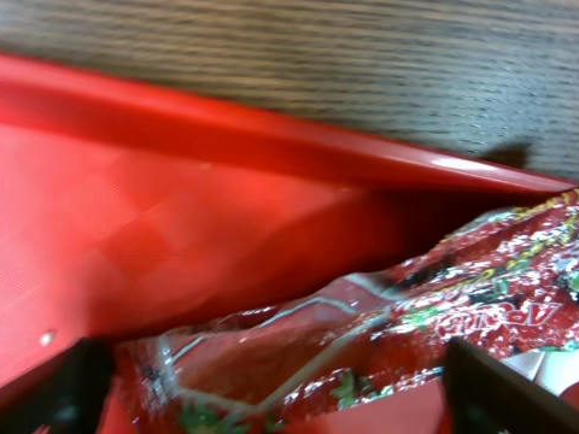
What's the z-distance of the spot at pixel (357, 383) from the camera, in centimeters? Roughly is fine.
9 centimeters
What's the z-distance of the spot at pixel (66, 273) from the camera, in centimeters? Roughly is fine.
9 centimeters
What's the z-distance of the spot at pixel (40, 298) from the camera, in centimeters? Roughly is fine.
9 centimeters
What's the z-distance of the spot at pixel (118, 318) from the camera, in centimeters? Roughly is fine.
9 centimeters
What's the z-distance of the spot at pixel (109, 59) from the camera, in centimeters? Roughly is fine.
8 centimeters
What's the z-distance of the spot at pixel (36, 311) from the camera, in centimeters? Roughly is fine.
9 centimeters
